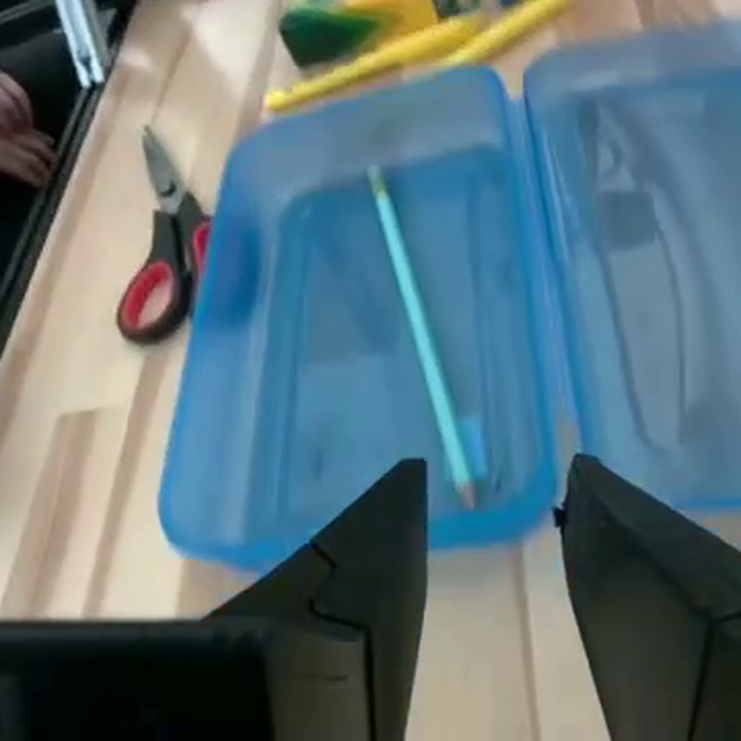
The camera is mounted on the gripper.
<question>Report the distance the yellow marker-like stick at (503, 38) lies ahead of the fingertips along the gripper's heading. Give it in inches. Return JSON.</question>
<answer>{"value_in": 12.0}</answer>
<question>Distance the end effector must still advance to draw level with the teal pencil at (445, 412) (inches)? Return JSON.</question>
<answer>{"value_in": 5.3}</answer>
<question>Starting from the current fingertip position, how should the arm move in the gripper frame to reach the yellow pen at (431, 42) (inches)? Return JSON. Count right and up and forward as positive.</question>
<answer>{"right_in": -0.3, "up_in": 3.9, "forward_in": 12.6}</answer>
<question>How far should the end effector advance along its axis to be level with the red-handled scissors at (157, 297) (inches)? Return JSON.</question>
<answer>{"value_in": 9.0}</answer>
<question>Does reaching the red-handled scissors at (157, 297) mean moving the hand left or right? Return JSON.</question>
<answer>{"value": "left"}</answer>
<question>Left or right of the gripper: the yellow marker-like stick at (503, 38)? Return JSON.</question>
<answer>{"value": "right"}</answer>
